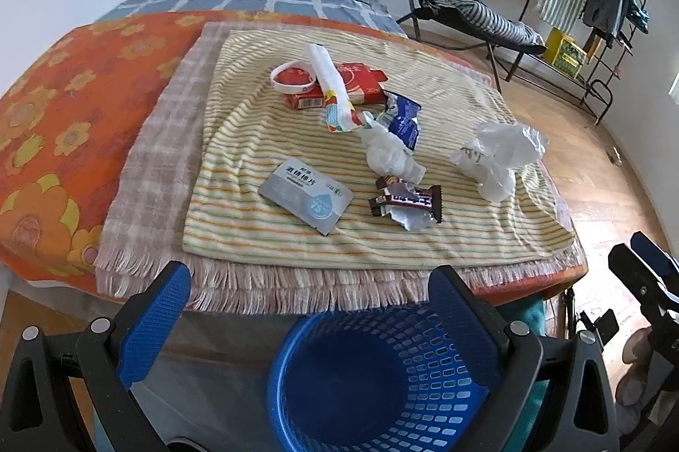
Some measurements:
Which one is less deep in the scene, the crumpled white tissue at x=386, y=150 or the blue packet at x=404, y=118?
The closer one is the crumpled white tissue.

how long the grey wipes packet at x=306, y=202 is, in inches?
I'd guess 3.1 in.

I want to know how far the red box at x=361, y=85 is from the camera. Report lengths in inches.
14.9 in or so.

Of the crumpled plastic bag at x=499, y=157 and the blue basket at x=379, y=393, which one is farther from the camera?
The blue basket is deeper.

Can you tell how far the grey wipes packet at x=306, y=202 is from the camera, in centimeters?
Approximately 26.9 cm.

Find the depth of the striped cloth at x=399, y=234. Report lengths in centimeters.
Roughly 26.8 cm from the viewpoint.

